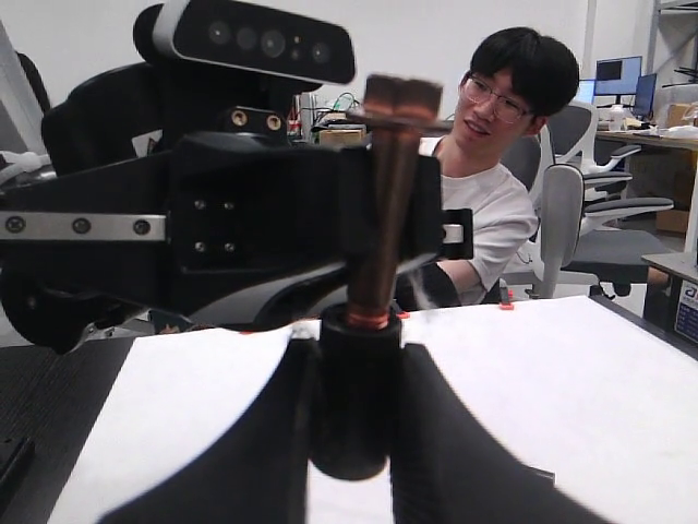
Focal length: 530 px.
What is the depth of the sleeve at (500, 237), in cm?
92.4
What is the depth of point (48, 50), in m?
3.153
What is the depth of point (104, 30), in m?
3.205
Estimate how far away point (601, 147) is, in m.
3.465
